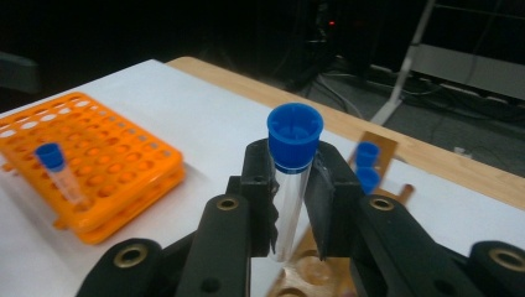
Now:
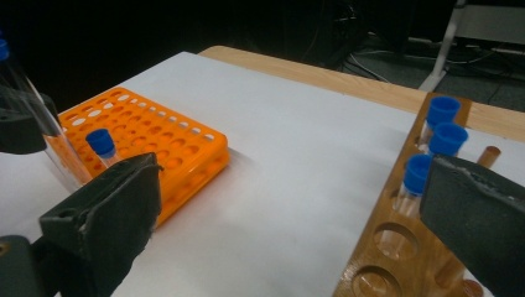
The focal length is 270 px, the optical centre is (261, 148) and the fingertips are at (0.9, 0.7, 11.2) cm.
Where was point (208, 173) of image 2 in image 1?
[162, 188]
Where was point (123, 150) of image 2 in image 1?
[75, 160]
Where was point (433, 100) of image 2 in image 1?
[360, 145]
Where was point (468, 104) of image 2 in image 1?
[393, 145]
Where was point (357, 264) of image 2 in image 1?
[277, 287]
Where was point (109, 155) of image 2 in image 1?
[59, 168]
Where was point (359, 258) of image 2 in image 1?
[280, 281]
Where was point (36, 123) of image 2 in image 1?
out of view
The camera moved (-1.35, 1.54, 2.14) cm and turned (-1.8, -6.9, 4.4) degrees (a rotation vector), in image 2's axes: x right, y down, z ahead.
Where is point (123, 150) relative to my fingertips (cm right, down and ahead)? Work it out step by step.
Match in image 1: (75, 160)
Lens distortion: small
Corrected for the turn = (75, 160) rotated by (1.8, 6.9, -4.4) degrees = (121, 163)
Disparity in y = 163 - 150 = 13 px
Pixels from centre = 163 - 148 = 15 px
Depth = (focal length * move down - pixels from centre * move ahead) / disparity = (270 * 1.54 - 15 * 2.14) / 13 = (415.8 - 32.1) / 13 = 383.7 / 13 = 29.5 cm
Right of the camera ≈ -15.3 cm
Down from the camera ≈ 0.3 cm
From the fingertips = (right, down, depth) - fingertips = (-15.3, 0.3, 29.5) - (0.9, 0.7, 11.2) = (-16.2, -0.4, 18.3) cm
Would closing now pinch that exact spot? no
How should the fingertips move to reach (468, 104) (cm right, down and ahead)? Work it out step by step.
Match in image 1: (393, 145)
Lens distortion: small, but the point shifts too little to triangulate reliably
Estimated depth ≈ 22.8 cm
Right of the camera ≈ 17.7 cm
Down from the camera ≈ -3.7 cm
From the fingertips = (right, down, depth) - fingertips = (17.7, -3.7, 22.8) - (0.9, 0.7, 11.2) = (16.8, -4.4, 11.6) cm
Would closing now pinch that exact spot? no
